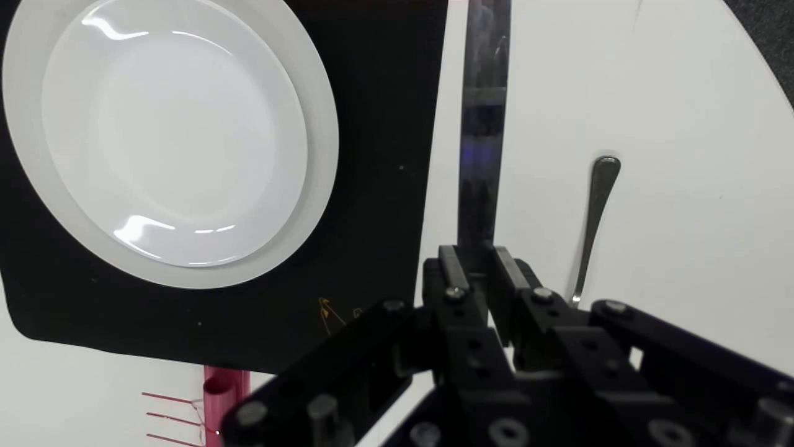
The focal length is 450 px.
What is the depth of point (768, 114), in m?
0.310
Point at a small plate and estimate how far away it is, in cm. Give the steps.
Location: (187, 125)
Opposite edges: (45, 133), (305, 133)
Apparent size = 305 − 45 = 260 px
Real size ≈ 18.8 cm
Depth = focal length × real size / apparent size = 450 × 18.8 / 260 = 32.5 cm
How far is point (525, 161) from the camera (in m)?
0.329
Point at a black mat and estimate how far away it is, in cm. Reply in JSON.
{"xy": [372, 218], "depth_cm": 34.9}
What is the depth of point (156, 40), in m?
0.300
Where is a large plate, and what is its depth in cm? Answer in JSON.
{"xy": [322, 143], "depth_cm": 30.6}
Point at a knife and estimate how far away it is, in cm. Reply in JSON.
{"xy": [481, 136], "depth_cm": 16.1}
